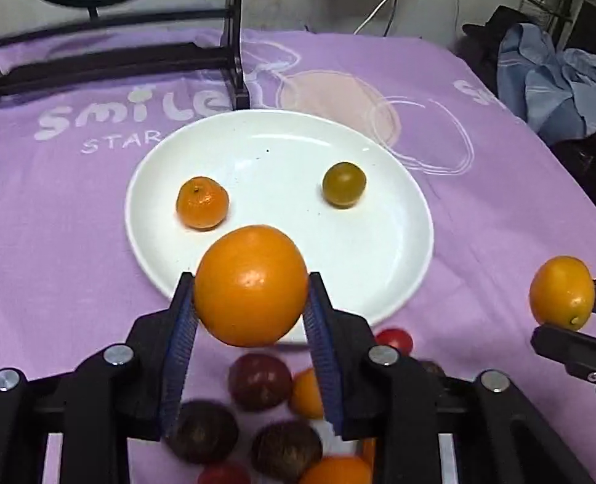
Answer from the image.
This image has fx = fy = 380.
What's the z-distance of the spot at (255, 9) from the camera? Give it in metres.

0.958 m.

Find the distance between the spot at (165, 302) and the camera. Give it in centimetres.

26.7 cm.

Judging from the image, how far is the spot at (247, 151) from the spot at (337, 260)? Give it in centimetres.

15.0 cm.

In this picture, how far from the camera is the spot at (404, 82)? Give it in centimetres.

51.5 cm.

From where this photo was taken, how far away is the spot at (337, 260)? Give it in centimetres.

31.2 cm.

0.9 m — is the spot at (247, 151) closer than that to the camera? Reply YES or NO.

YES.

